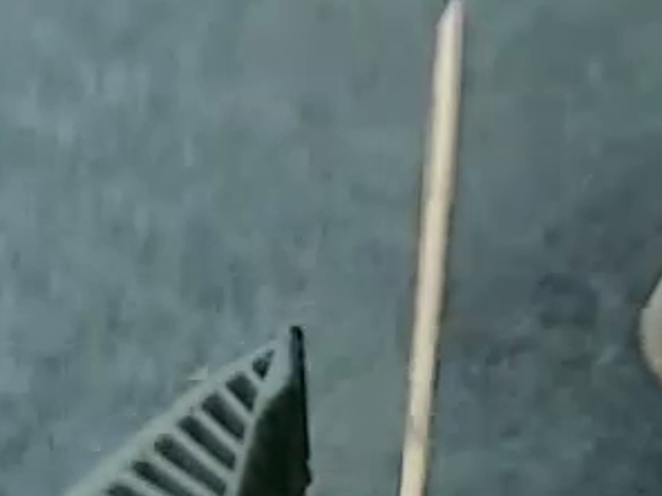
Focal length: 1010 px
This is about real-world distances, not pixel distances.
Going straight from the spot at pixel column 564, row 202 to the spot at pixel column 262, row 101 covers 0.094 meters.
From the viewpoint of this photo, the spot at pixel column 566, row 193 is 0.298 meters away.
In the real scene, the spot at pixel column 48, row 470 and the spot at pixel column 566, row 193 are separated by 0.163 meters, point to point.
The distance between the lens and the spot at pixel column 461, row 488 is 0.274 meters.
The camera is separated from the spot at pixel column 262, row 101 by 0.291 meters.
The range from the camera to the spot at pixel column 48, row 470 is 0.259 meters.
